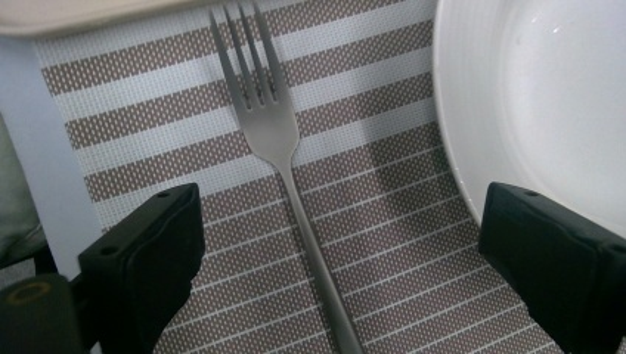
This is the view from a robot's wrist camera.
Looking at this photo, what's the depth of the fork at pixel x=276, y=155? 14.0 centimeters
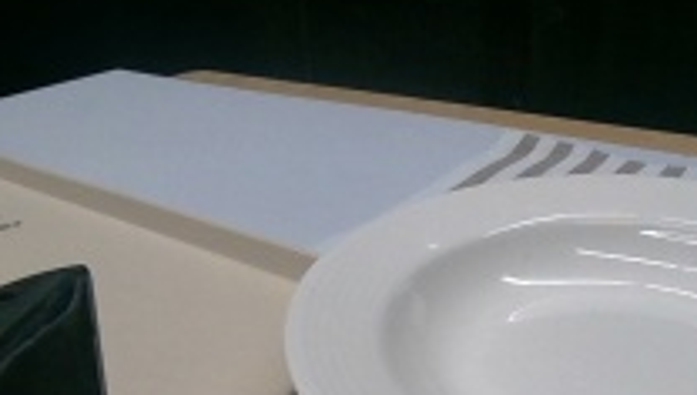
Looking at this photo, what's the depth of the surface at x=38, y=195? 44.8 centimeters
